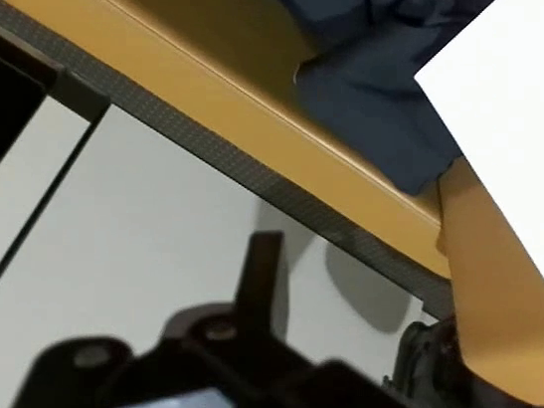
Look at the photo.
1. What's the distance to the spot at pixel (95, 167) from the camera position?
roughly 226.7 cm
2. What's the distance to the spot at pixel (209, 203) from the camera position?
roughly 241.8 cm
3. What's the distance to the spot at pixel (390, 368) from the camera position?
roughly 255.2 cm
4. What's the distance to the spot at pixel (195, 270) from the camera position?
roughly 228.8 cm
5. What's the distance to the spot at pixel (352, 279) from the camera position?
roughly 262.9 cm
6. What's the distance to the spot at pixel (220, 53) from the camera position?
roughly 76.4 cm
